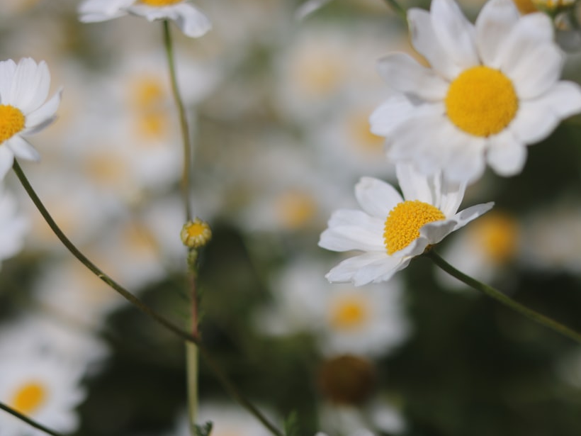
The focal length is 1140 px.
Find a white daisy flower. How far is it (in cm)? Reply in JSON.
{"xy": [474, 91], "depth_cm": 18.9}
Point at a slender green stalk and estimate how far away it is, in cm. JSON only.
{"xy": [182, 122], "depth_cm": 22.2}
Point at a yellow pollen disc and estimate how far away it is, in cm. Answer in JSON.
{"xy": [481, 101], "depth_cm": 18.8}
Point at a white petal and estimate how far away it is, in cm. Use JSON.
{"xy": [453, 30], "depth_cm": 18.9}
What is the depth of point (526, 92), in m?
0.186
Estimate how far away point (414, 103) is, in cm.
19.0
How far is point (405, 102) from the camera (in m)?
0.193
